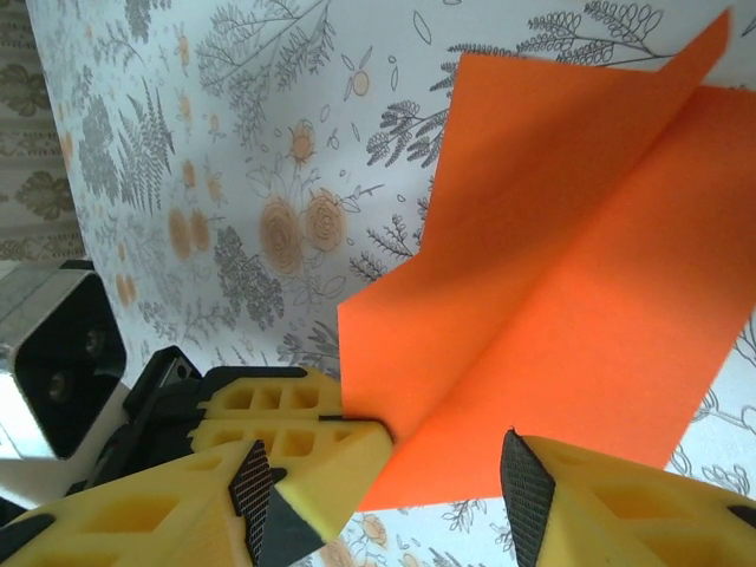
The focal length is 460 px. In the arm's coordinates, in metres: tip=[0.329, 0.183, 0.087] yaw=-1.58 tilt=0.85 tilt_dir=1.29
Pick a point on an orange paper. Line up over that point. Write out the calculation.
Orange paper: pixel (571, 306)
Going straight down, the gripper lands at: (555, 361)
Error right in the image: about 0.004 m
Error up in the image: about 0.018 m
Image right, in the arm's axes = (cos(yaw), sin(yaw)) = (cos(-1.58), sin(-1.58)) = (-0.009, -1.000)
Image up, in the arm's axes = (-sin(yaw), cos(yaw)) = (1.000, -0.009)
Move = error right * image right + error up * image up = 0.004 * (-0.009, -1.000) + 0.018 * (1.000, -0.009) = (0.018, -0.004) m
Target = tip + move = (0.329, 0.183) + (0.018, -0.004) = (0.347, 0.179) m
Length of the move = sqrt(0.018^2 + (-0.004)^2) = 0.018 m
Already lined up (within 0.02 m)? 0.018 < 0.02, so yes
